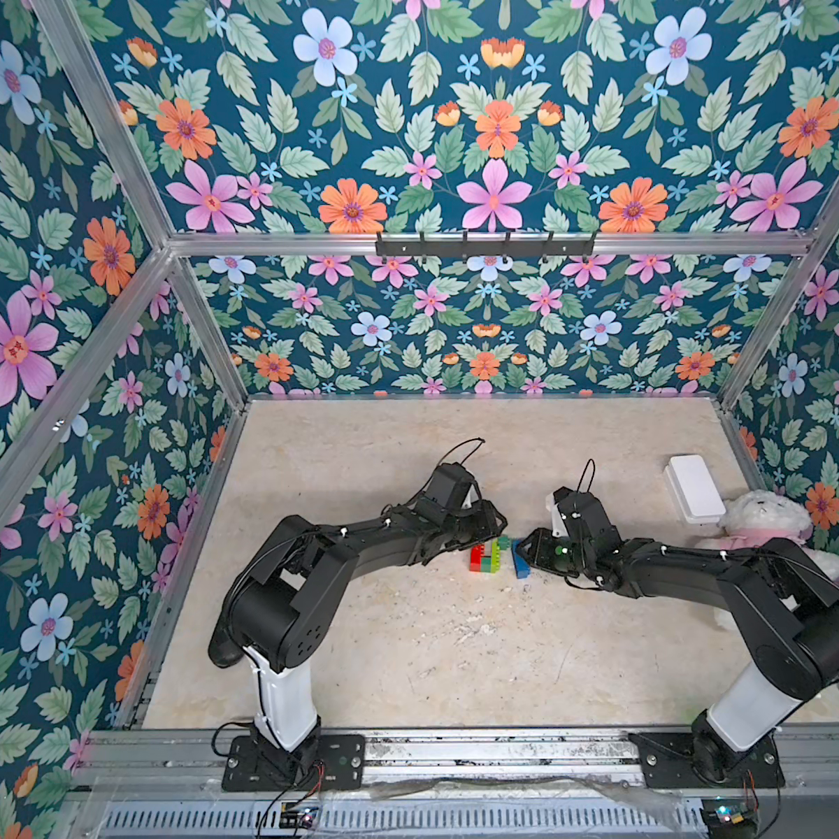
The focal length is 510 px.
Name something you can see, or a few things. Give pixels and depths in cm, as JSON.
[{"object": "black hook rail", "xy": [383, 248], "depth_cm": 92.9}]
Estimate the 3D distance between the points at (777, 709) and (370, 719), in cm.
55.9
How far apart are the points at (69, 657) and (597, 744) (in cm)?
79.0
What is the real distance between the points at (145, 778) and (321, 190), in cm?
95.8
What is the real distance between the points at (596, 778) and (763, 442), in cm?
79.2
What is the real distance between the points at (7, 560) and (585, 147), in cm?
101.9
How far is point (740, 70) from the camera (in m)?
0.749
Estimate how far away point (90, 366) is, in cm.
73.3
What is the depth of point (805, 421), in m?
1.004
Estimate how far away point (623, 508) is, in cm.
103.3
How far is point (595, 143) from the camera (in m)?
0.828
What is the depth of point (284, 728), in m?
0.606
